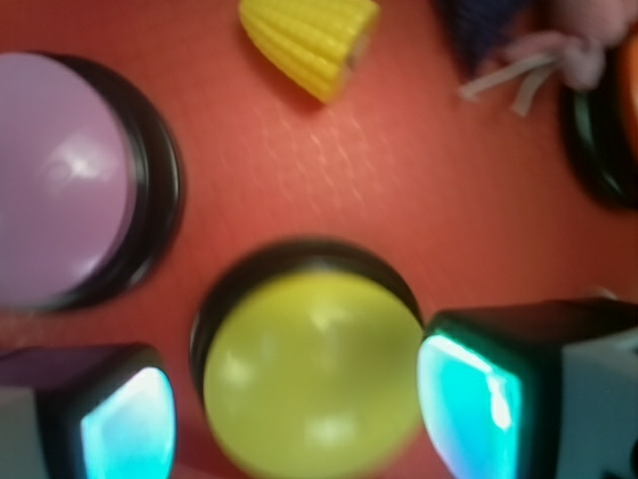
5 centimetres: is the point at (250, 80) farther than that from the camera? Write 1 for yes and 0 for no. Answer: 1
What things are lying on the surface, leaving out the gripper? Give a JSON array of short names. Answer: ["purple button", "yellow button", "orange button", "yellow ridged corn toy", "pink object with pale strings", "dark blue object"]
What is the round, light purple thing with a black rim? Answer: A purple push button
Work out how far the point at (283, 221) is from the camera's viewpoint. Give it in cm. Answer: 12.2 centimetres
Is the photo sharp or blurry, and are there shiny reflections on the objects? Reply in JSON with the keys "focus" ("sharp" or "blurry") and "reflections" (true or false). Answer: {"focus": "blurry", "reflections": true}
